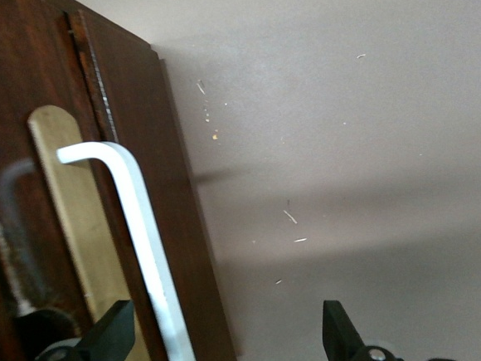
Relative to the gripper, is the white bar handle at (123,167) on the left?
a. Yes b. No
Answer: a
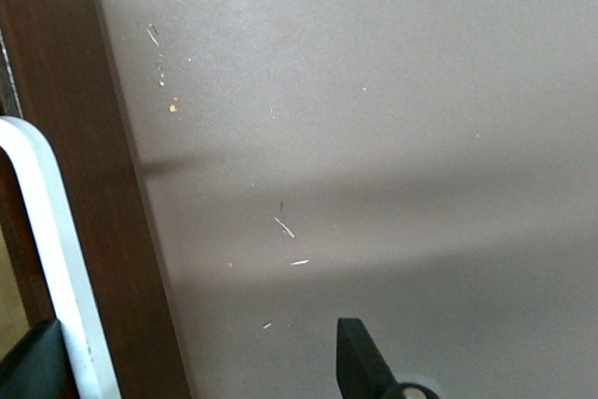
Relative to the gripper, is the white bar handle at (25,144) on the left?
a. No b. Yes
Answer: b
